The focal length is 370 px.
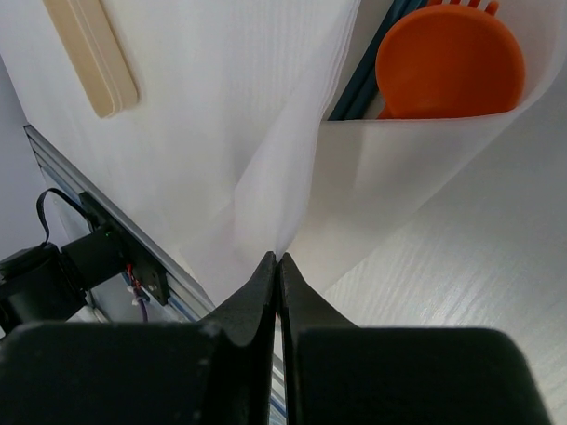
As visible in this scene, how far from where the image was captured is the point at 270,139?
0.605ft

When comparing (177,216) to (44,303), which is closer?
(177,216)

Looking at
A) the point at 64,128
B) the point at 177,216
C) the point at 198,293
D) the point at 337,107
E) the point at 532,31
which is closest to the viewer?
the point at 532,31

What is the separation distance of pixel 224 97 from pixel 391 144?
0.108 m

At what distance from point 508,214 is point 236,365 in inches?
4.64

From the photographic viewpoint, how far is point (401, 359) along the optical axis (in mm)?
31

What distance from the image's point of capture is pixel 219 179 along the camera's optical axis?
9.82 inches

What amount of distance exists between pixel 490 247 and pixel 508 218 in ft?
0.049

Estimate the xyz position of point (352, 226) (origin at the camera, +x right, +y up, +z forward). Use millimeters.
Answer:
(33, -7, 175)

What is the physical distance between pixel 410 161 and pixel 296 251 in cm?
9.9

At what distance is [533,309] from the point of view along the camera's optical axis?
0.134 m

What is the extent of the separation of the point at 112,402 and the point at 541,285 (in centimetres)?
14.5

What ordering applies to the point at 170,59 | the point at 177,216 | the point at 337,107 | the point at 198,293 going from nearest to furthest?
the point at 337,107
the point at 170,59
the point at 177,216
the point at 198,293

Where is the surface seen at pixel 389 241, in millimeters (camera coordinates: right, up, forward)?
(49, -13, 167)

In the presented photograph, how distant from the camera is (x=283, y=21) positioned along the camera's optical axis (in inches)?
6.12

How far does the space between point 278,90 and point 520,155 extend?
106mm

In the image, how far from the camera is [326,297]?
0.220m

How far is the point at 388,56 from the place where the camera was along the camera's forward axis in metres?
0.113

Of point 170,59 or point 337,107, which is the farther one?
point 170,59

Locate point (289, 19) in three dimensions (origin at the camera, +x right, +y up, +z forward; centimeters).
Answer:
(0.2, 8.1, 15.3)

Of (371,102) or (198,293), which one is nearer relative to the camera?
(371,102)

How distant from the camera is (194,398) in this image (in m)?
0.030

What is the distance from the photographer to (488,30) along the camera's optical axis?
94mm
